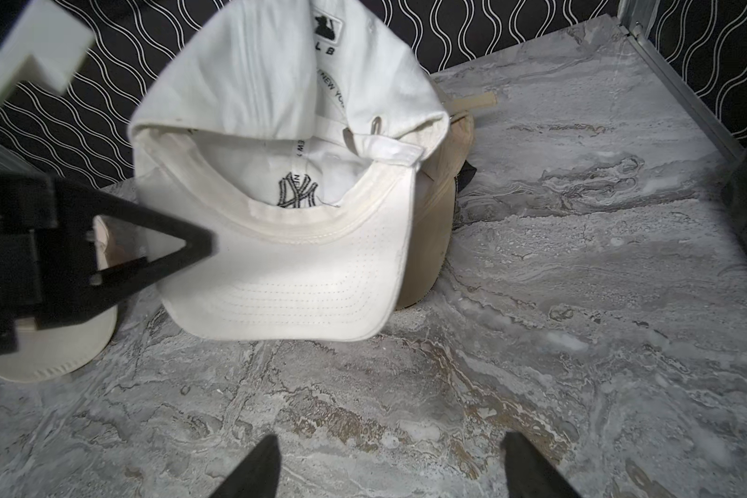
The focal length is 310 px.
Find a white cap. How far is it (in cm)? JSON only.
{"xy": [288, 125], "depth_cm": 24.7}
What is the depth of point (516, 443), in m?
0.091
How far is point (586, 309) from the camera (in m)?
0.302
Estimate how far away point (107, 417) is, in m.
0.406
